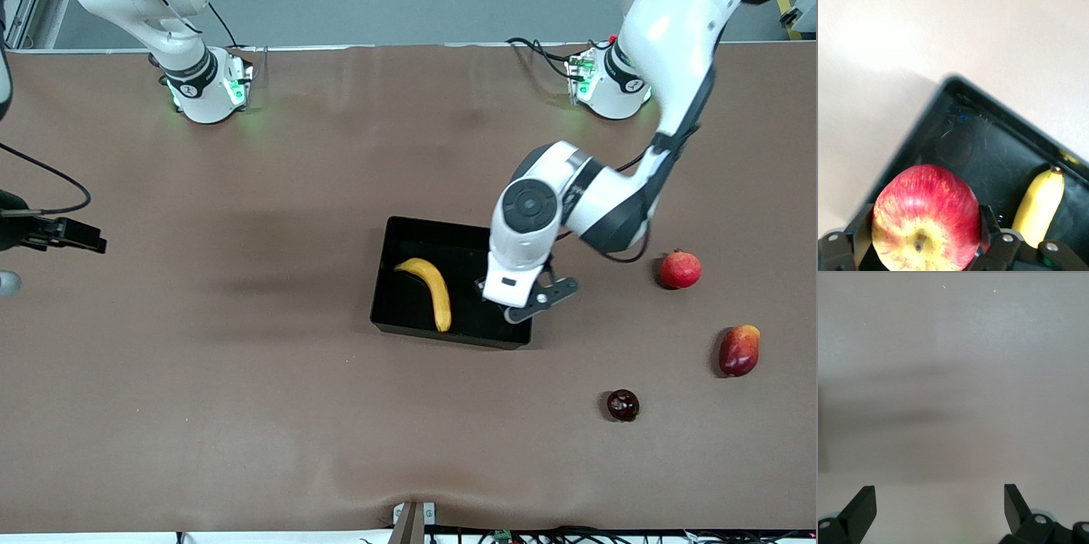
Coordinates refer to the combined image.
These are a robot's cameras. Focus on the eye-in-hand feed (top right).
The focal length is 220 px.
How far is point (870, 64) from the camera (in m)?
0.304
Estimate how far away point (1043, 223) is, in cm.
26.5
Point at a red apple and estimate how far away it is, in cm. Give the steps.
Location: (928, 216)
Edges: (872, 217), (980, 217)
Apparent span = 980 − 872 = 108 px
Actual span ≈ 6.8 cm
Distance = focal length × actual span ÷ apparent span = 220 × 6.8 ÷ 108 = 13.9 cm
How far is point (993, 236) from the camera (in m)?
0.116
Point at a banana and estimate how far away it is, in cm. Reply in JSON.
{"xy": [1039, 206], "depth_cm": 26.5}
